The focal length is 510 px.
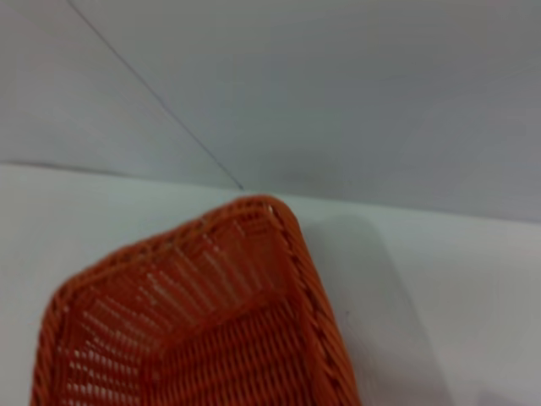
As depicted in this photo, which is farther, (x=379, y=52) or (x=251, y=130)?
(x=251, y=130)

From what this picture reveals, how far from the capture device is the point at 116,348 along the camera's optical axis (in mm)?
407

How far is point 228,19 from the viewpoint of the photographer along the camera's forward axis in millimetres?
274

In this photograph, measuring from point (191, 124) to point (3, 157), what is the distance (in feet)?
1.264

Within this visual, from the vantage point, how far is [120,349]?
409mm

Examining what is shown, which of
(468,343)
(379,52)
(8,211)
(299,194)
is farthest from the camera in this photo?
(8,211)

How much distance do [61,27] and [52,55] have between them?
0.141 feet

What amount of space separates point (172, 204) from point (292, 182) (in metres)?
0.149

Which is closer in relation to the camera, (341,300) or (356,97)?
(356,97)

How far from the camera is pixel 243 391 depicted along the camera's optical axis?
0.368 meters

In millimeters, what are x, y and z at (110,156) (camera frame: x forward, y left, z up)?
(521, 168, 48)

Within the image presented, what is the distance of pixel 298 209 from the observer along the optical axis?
0.437 m

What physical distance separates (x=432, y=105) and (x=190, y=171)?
0.261 meters

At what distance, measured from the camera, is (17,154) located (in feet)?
2.053

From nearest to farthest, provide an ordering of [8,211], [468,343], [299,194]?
[468,343]
[299,194]
[8,211]

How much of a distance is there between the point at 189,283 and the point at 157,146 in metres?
0.130

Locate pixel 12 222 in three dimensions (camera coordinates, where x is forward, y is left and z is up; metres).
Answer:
(0.623, 0.318, -0.021)

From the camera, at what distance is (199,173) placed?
471 millimetres

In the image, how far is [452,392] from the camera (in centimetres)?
31.2

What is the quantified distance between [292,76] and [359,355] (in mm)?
190

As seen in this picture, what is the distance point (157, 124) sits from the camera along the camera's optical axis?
0.416 m

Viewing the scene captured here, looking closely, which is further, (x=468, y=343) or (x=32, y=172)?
(x=32, y=172)

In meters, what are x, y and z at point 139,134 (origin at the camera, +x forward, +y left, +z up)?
(0.446, 0.118, 0.061)
